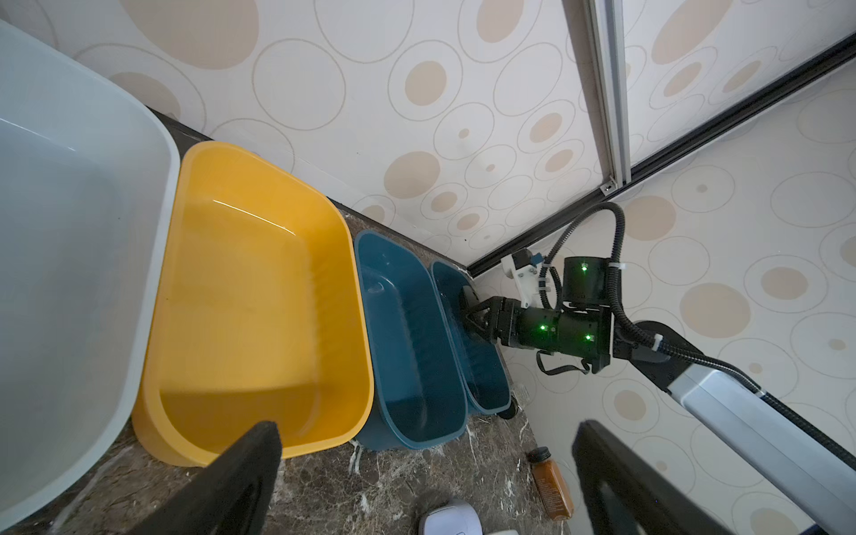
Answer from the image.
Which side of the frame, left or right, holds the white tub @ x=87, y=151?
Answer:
left
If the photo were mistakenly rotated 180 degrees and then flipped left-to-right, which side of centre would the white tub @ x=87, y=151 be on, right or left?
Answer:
left
